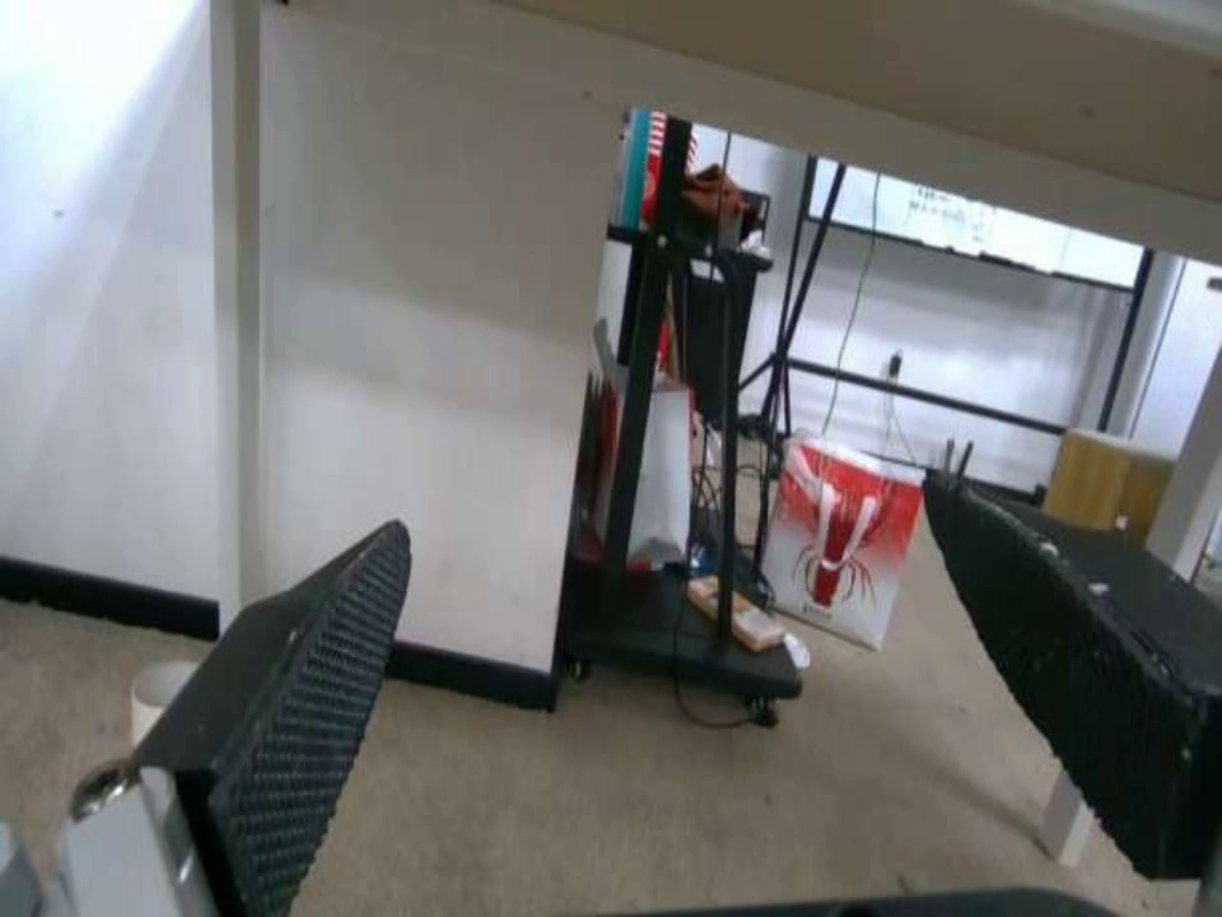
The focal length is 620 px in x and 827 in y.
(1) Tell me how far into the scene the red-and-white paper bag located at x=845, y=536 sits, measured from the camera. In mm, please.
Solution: approx. 1342 millimetres
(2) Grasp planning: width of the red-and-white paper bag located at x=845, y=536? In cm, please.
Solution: approx. 28.9 centimetres
